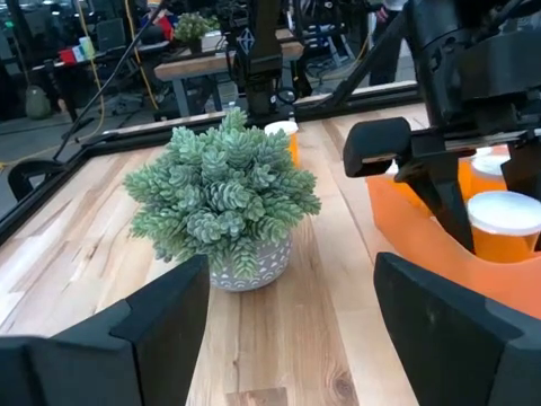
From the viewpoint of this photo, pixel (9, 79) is 3.737 m away.
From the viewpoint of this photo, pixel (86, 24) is 3.451 m away.
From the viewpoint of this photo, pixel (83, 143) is 0.754 m away.
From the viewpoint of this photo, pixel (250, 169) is 0.274 m away.
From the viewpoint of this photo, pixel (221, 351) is 0.275 m away.
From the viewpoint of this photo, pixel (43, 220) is 0.517 m away.
